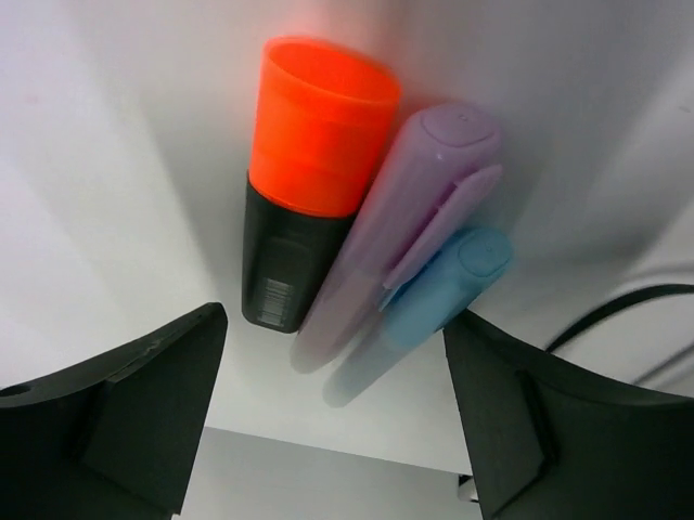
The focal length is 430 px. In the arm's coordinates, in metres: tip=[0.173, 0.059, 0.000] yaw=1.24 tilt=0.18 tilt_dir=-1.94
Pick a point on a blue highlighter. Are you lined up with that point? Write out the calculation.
Blue highlighter: at (473, 259)
Going straight down, the gripper lands at: (333, 312)
Error right in the image ~ 0.038 m
Error up in the image ~ 0.050 m
Image right, in the arm's axes = (cos(yaw), sin(yaw)) = (cos(1.24), sin(1.24)) = (0.325, 0.946)
Image up, in the arm's axes = (-sin(yaw), cos(yaw)) = (-0.946, 0.325)
Move = error right * image right + error up * image up = 0.038 * (0.325, 0.946) + 0.050 * (-0.946, 0.325) = (-0.035, 0.052) m
New position = tip + move = (0.173, 0.059) + (-0.035, 0.052) = (0.138, 0.111) m
Length of the move = sqrt((-0.035)**2 + 0.052**2) = 0.063 m
Lined up (within 0.02 m)? 0.063 >= 0.02, so no
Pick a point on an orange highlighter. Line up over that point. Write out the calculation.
Orange highlighter: at (329, 100)
Going straight down, the gripper lands at: (333, 312)
Error right in the image ~ 0.006 m
Error up in the image ~ 0.089 m
Image right, in the arm's axes = (cos(yaw), sin(yaw)) = (cos(1.24), sin(1.24)) = (0.325, 0.946)
Image up, in the arm's axes = (-sin(yaw), cos(yaw)) = (-0.946, 0.325)
Move = error right * image right + error up * image up = 0.006 * (0.325, 0.946) + 0.089 * (-0.946, 0.325) = (-0.082, 0.035) m
New position = tip + move = (0.173, 0.059) + (-0.082, 0.035) = (0.091, 0.094) m
Length of the move = sqrt((-0.082)**2 + 0.035**2) = 0.089 m
Lined up already (within 0.02 m)? 0.089 >= 0.02, so no
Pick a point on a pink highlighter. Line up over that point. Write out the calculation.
Pink highlighter: at (437, 173)
Going straight down, the gripper lands at: (333, 312)
Error right in the image ~ 0.026 m
Error up in the image ~ 0.075 m
Image right, in the arm's axes = (cos(yaw), sin(yaw)) = (cos(1.24), sin(1.24)) = (0.325, 0.946)
Image up, in the arm's axes = (-sin(yaw), cos(yaw)) = (-0.946, 0.325)
Move = error right * image right + error up * image up = 0.026 * (0.325, 0.946) + 0.075 * (-0.946, 0.325) = (-0.062, 0.049) m
New position = tip + move = (0.173, 0.059) + (-0.062, 0.049) = (0.111, 0.108) m
Length of the move = sqrt((-0.062)**2 + 0.049**2) = 0.079 m
Lined up already (within 0.02 m)? 0.079 >= 0.02, so no
